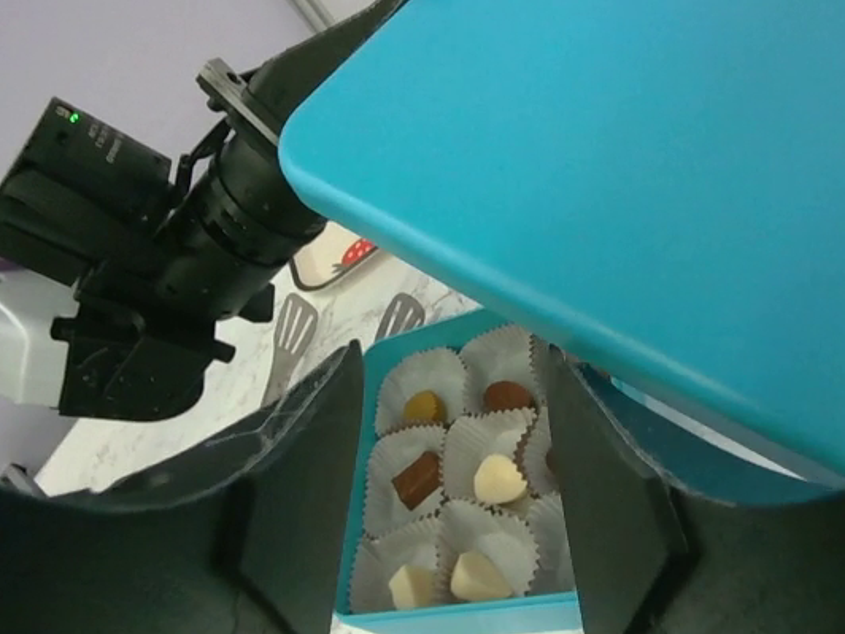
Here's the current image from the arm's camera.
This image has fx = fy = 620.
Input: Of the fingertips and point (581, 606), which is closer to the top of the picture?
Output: The fingertips.
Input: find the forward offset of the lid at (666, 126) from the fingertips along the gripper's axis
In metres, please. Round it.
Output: 0.04 m.
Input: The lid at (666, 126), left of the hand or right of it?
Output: Right.
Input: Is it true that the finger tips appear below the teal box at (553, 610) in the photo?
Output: No.
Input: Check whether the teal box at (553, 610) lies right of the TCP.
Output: Yes.
